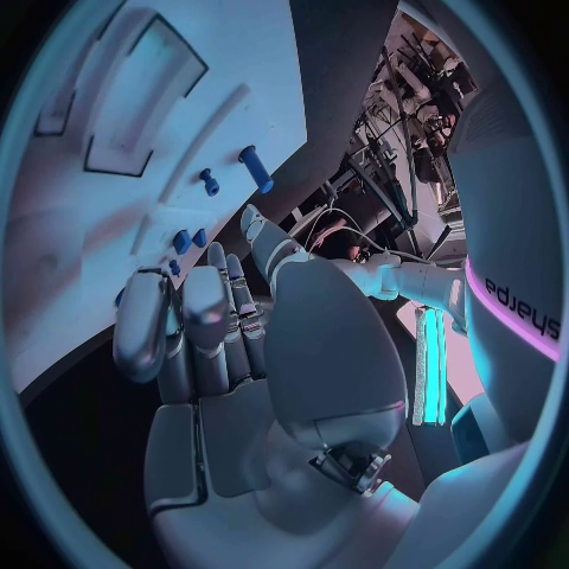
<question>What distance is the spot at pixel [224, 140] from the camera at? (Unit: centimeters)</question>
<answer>It's about 11.5 centimeters away.</answer>
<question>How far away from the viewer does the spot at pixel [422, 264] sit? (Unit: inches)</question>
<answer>About 13.2 inches.</answer>
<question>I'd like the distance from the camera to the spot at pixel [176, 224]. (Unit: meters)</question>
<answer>Roughly 0.160 meters.</answer>
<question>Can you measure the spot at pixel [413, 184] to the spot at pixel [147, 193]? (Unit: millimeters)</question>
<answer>Best guess: 801 millimeters.</answer>
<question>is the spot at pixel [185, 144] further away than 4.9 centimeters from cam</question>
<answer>Yes.</answer>
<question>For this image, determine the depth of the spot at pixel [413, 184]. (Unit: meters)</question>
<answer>About 0.469 meters from the camera.</answer>
